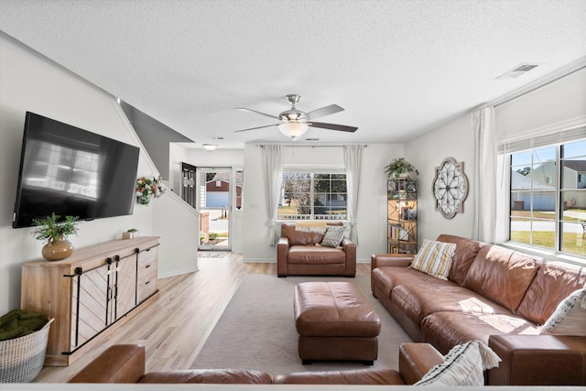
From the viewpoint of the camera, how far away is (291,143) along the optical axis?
577 cm

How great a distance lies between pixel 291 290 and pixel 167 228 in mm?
2321

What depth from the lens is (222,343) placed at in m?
2.58

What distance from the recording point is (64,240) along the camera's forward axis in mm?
2467

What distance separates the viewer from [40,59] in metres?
2.54

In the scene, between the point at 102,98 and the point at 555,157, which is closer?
the point at 555,157

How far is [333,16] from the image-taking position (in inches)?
69.6

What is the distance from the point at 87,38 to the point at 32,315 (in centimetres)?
214

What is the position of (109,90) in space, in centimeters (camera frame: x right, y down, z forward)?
(-193, -111, 295)

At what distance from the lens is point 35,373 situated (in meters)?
2.08

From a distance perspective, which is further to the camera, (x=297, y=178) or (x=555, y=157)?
(x=297, y=178)

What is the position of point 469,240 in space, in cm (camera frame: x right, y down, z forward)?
(206, 52, 328)

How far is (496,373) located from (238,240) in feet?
18.3

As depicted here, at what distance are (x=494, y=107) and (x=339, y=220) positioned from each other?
135 inches

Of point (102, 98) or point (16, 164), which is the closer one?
point (16, 164)

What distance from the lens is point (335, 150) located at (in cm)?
586

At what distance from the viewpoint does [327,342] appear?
7.45ft

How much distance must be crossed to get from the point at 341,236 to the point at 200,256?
124 inches

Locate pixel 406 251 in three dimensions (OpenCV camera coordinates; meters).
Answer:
(2.06, 1.01, 5.08)

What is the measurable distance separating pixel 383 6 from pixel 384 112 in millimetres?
2130

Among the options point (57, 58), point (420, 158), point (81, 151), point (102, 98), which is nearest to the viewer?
point (57, 58)

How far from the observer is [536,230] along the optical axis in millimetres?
2930

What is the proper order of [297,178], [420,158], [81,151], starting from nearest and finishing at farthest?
[81,151], [420,158], [297,178]
